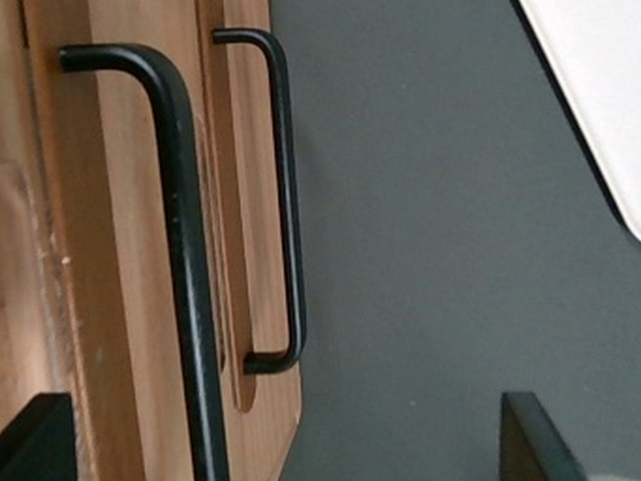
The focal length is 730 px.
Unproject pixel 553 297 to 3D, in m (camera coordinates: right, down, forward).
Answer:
(0.150, 0.036, 0.473)

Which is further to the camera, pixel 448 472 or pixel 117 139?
pixel 448 472

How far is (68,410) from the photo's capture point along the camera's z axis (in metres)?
0.142

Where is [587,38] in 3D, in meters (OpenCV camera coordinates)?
(0.159, -0.120, 0.419)

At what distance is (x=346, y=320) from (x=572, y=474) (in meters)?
0.392

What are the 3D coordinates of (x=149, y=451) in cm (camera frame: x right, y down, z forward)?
(-5.5, 6.7, 24.2)

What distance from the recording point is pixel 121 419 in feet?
0.725

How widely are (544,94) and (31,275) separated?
341 mm

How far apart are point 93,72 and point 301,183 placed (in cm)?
28.7

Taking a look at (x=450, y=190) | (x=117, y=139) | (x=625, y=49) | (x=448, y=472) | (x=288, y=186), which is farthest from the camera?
(x=448, y=472)

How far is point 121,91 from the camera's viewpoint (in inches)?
8.63

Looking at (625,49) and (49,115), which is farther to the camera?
(625,49)

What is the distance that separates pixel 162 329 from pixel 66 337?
62mm

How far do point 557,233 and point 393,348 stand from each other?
5.26 inches

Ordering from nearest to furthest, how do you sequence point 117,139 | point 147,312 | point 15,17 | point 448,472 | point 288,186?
point 15,17
point 117,139
point 147,312
point 288,186
point 448,472

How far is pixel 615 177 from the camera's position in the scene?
44.0 centimetres

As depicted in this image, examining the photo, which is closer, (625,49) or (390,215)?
(625,49)

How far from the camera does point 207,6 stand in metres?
0.320

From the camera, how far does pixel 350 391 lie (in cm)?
51.9

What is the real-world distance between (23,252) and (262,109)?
24.4 cm

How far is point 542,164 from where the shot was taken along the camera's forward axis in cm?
44.8

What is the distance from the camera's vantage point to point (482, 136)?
44.9 centimetres

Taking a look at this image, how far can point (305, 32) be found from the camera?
0.449m
